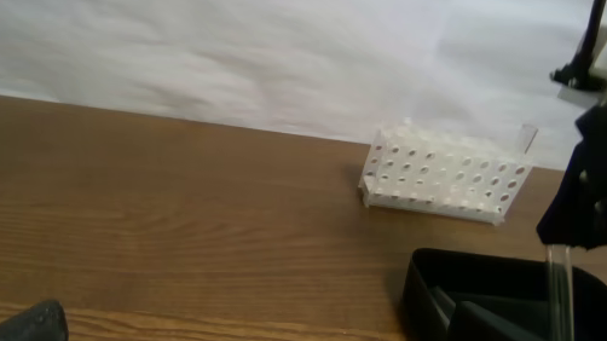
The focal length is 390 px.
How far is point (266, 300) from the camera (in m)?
0.329
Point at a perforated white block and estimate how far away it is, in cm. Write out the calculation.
Pixel: (435, 173)
Opposite edges: (366, 162), (523, 183)
Size in the image = sqrt((523 - 366)^2 + (183 - 162)^2) = 158 px
Real size ≈ 19.3 cm
Depth = focal length * real size / size in the image = 390 * 19.3 / 158 = 47.6 cm
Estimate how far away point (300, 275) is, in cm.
36.2
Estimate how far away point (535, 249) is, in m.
0.461
